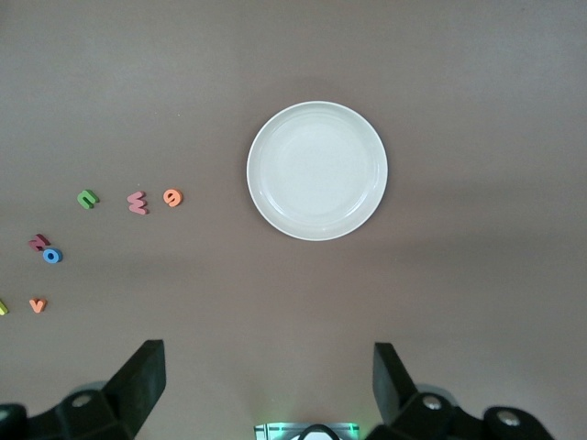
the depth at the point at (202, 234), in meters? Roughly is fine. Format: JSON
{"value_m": 0.56}
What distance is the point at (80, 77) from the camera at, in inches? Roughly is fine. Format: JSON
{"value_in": 20}
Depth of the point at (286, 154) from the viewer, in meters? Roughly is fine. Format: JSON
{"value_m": 0.52}
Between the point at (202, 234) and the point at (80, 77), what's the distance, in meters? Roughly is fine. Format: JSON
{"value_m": 0.28}
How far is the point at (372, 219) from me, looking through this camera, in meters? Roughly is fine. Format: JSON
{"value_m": 0.55}
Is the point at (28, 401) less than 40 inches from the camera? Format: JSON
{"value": true}
